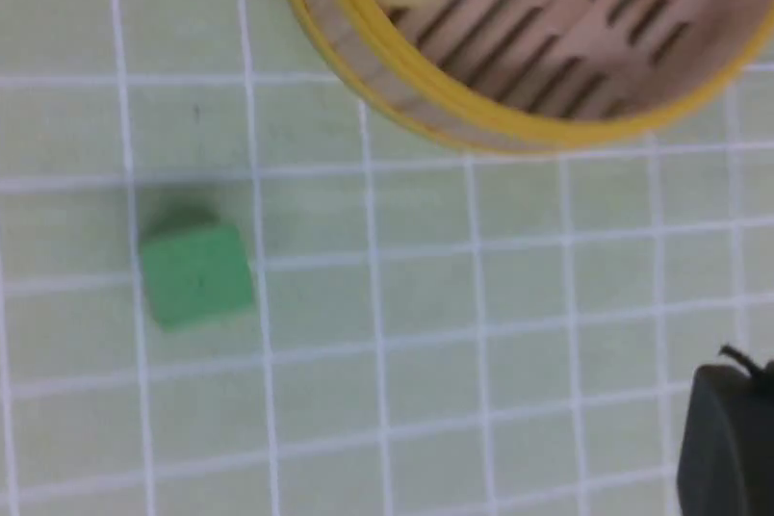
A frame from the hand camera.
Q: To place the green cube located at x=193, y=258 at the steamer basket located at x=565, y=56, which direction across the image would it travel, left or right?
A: right
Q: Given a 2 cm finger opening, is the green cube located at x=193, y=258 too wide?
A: yes
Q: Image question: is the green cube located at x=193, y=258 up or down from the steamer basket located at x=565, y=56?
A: down
